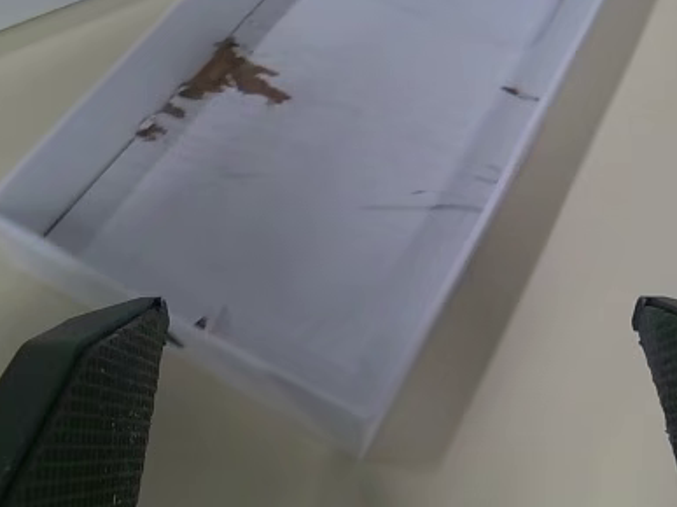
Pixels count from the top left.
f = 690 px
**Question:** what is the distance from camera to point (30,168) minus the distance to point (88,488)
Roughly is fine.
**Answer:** 10 centimeters.

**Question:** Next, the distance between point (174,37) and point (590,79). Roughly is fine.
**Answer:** 14 centimeters.

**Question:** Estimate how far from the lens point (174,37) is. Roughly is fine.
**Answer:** 21 centimeters.

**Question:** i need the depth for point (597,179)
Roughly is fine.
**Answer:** 21 centimeters.

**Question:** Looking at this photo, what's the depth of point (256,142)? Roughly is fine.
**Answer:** 21 centimeters.

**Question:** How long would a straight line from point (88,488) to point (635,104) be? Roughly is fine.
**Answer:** 21 centimeters.

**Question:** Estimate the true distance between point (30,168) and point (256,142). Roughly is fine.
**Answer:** 6 centimeters.

